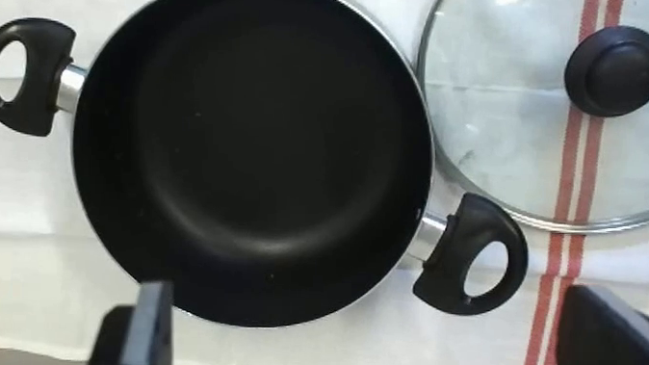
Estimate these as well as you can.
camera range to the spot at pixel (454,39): 21.3 in
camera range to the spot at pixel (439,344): 24.8 in
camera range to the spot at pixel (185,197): 23.5 in
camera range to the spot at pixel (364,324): 24.8 in
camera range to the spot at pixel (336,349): 25.3 in
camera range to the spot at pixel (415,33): 21.3 in
